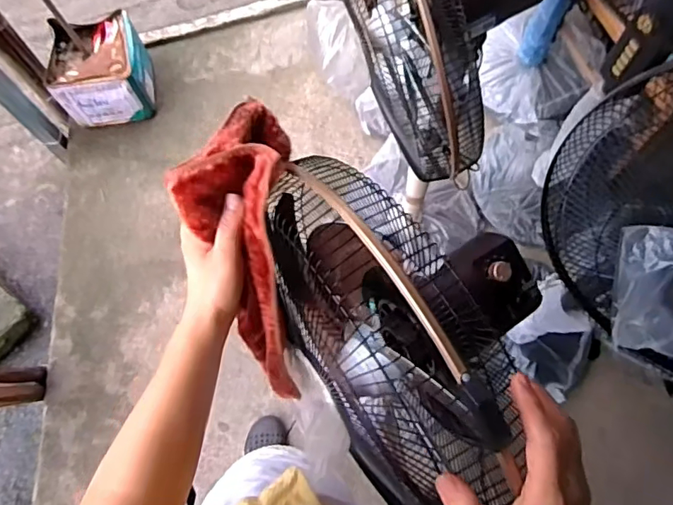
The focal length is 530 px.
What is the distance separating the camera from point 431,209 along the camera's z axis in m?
1.498

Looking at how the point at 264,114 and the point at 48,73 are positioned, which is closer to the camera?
the point at 264,114

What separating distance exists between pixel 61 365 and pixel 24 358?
1.298ft

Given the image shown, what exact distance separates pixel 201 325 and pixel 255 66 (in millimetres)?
1403

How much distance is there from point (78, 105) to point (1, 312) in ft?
2.230

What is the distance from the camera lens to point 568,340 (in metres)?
1.372

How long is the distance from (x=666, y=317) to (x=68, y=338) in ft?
4.615

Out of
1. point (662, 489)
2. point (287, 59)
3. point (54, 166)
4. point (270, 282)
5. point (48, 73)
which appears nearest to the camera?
point (270, 282)

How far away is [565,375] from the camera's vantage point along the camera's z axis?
132.0 cm

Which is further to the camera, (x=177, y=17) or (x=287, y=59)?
(x=177, y=17)

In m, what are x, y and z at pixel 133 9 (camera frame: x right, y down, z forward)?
(-0.912, -1.090, 2.388)

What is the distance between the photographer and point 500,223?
59.32 inches

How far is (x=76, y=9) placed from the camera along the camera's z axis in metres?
2.309

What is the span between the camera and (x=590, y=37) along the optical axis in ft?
5.301

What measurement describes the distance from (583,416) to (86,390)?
1302mm

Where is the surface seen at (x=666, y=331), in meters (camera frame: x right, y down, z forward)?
(0.337, 0.081, 0.544)

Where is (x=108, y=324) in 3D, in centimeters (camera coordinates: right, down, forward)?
(-61.7, 19.6, 144.1)

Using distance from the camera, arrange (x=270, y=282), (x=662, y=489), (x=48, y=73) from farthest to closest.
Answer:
(x=48, y=73) → (x=662, y=489) → (x=270, y=282)

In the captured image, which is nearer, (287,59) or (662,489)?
(662,489)

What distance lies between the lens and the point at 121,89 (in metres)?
1.474

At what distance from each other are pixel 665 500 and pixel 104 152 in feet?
5.842

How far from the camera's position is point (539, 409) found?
1.104ft

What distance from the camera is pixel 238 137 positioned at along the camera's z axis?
441 mm
